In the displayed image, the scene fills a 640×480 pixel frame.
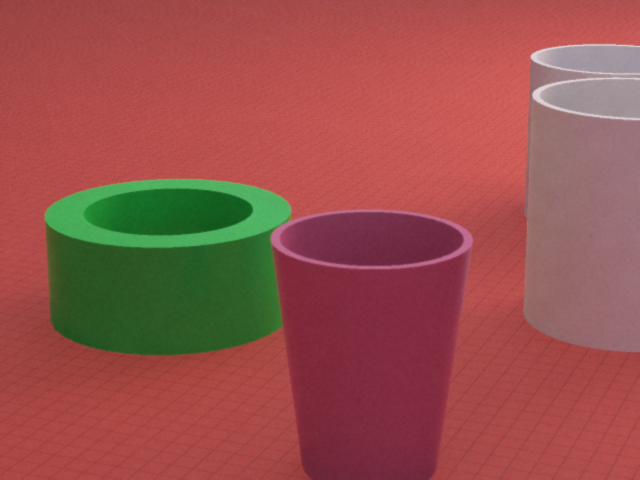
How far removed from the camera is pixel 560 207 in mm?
658

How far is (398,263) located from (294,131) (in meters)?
0.500

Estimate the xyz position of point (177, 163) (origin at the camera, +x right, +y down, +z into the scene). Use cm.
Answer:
(-8.9, -4.8, 96.9)

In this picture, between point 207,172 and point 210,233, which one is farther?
point 207,172

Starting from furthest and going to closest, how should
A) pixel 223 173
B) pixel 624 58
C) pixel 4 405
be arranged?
1. pixel 223 173
2. pixel 624 58
3. pixel 4 405

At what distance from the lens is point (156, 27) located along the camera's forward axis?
1.463m

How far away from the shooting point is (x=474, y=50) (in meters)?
1.345

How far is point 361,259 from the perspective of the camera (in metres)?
0.563

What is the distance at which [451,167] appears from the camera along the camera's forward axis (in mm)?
959

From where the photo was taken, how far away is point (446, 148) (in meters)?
1.006

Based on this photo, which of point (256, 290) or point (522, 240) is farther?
point (522, 240)

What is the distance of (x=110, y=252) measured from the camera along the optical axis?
0.647 metres

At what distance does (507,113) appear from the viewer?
3.626 feet

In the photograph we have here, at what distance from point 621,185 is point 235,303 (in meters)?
0.169

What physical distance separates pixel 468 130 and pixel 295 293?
55.8cm

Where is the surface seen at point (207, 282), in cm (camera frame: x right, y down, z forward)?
(-4.7, 1.8, 65.1)

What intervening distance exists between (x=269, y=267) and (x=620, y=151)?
0.157 metres
